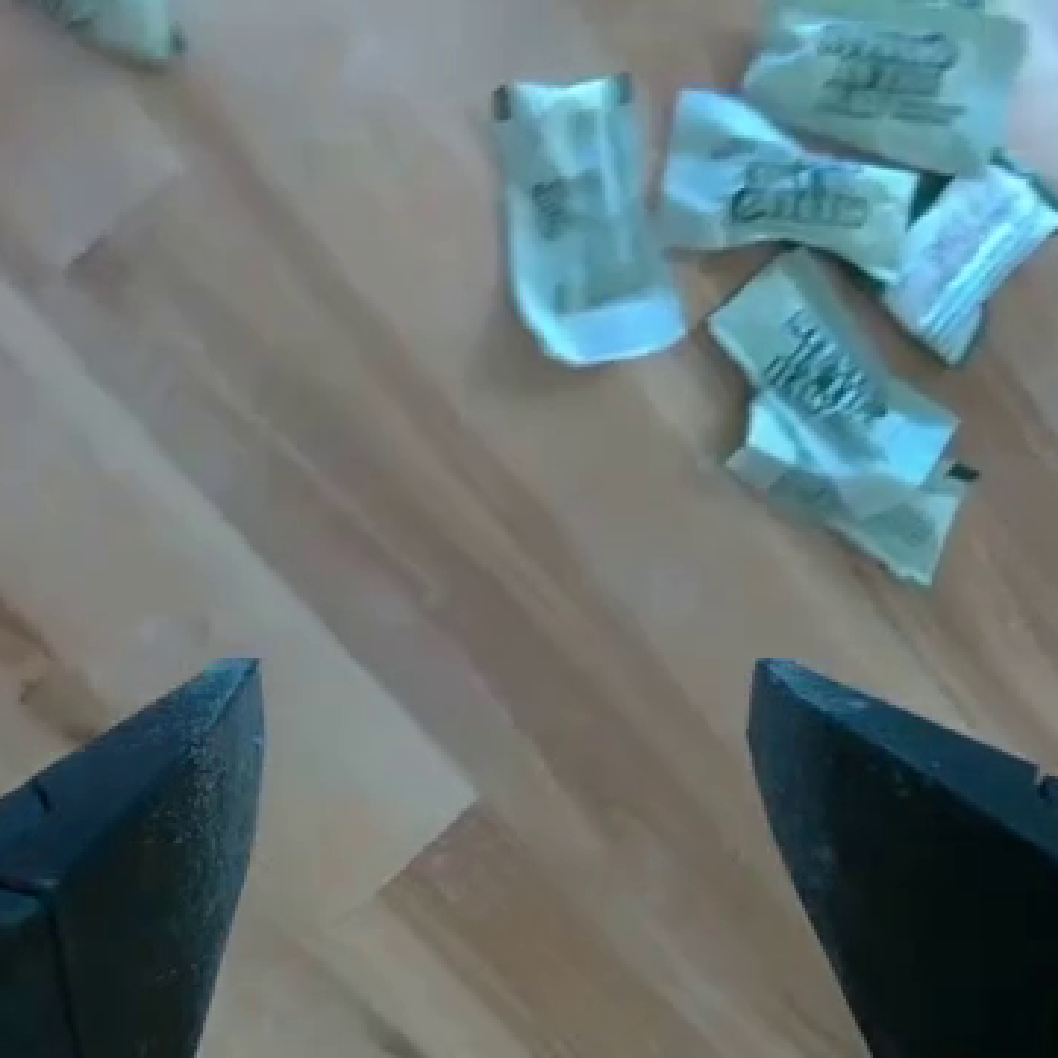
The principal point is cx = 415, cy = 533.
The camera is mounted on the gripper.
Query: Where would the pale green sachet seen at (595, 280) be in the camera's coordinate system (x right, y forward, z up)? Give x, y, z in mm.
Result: [36, 208, 55]
